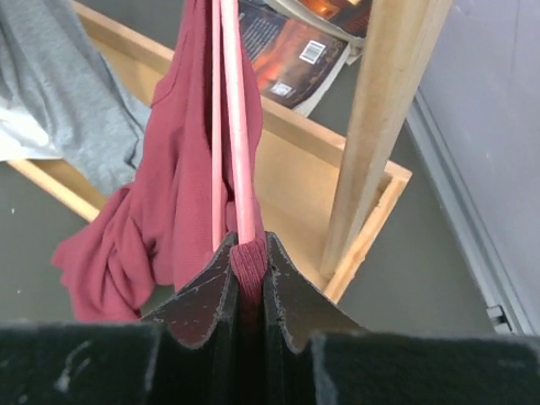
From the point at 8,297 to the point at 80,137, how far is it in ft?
0.68

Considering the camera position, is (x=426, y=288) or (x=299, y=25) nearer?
(x=426, y=288)

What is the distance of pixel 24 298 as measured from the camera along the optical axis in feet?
1.64

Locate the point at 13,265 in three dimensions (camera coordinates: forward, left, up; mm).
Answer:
(515, 309, -76)

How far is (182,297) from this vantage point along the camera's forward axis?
3.52 inches

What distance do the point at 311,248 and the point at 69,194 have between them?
0.28m

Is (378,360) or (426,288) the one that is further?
(426,288)

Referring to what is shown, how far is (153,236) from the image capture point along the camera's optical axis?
0.40 m

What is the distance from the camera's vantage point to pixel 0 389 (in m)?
0.03

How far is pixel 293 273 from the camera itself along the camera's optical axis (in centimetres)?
10.5

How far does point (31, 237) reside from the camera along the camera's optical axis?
1.732 feet

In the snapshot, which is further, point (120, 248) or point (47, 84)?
point (47, 84)

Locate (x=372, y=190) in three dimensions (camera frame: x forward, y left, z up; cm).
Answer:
(28.2, -6.6, 0.8)

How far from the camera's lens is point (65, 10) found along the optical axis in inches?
17.74

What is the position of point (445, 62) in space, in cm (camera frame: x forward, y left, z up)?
(53.1, -22.0, 17.5)

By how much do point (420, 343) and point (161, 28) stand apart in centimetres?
68.7

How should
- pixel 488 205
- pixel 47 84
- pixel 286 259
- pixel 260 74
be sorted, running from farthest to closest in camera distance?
pixel 260 74
pixel 488 205
pixel 47 84
pixel 286 259

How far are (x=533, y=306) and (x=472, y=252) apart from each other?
83 mm

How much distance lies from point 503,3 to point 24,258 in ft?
1.94

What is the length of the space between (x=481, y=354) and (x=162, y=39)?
0.67 meters

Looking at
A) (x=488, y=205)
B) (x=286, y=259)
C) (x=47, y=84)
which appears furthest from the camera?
(x=488, y=205)

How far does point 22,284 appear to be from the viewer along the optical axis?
50.6 centimetres

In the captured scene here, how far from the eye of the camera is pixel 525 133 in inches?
16.58
